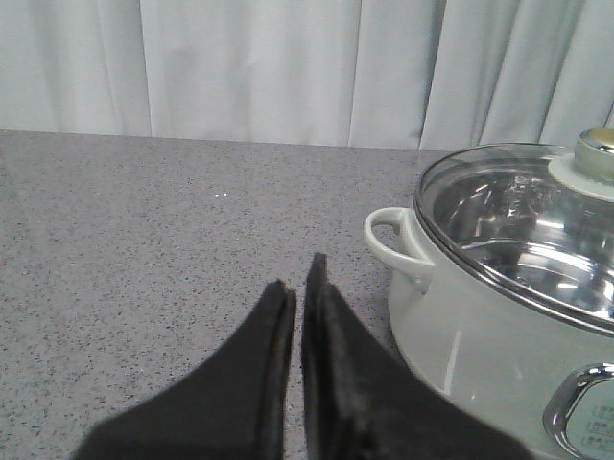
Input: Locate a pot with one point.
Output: (480,335)
